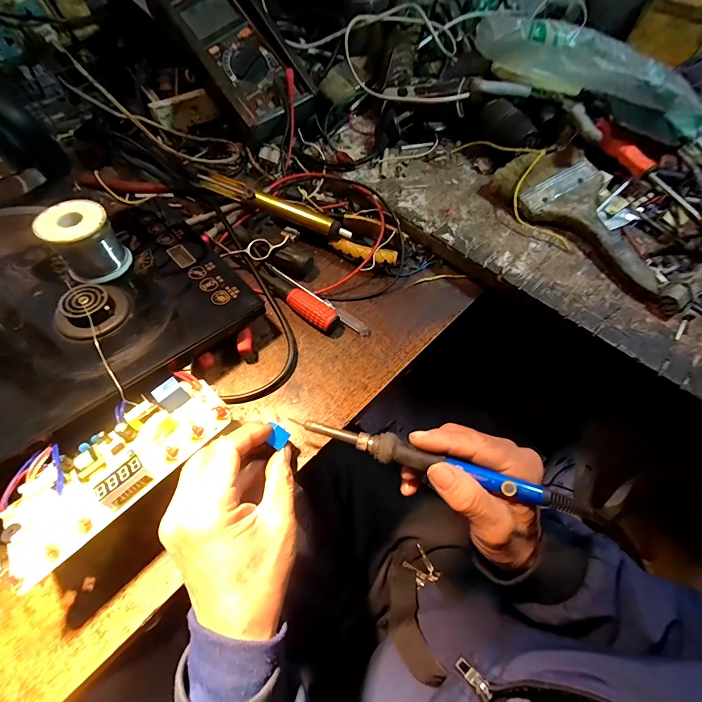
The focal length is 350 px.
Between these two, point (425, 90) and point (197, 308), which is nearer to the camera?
point (197, 308)

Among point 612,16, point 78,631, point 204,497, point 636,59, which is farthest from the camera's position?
point 612,16

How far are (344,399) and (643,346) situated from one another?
0.925 ft

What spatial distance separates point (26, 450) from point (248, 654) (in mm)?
205

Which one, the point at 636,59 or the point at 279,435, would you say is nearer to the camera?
the point at 279,435

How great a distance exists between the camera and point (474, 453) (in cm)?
24.7

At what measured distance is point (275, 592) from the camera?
0.716 ft

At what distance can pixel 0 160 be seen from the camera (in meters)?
0.394

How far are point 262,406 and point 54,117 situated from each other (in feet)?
1.715

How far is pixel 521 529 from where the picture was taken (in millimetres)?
247

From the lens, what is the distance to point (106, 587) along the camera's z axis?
0.251 meters

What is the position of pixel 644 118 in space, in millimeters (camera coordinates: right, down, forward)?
(381, -302, 457)

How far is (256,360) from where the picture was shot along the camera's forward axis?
33.9cm

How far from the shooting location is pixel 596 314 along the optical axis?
1.116 feet

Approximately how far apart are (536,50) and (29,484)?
2.069 ft

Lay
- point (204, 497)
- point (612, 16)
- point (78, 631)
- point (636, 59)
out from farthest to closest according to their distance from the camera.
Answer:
point (612, 16)
point (636, 59)
point (78, 631)
point (204, 497)

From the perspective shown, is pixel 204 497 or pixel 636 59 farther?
pixel 636 59

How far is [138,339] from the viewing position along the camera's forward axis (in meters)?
0.287

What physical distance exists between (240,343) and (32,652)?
248 millimetres

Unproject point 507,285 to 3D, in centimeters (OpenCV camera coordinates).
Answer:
(16.2, -6.7, 36.2)

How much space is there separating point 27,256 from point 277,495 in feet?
1.057

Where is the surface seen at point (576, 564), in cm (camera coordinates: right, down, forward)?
(17.2, 16.3, 26.9)

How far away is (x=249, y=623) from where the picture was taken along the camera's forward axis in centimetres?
21.1
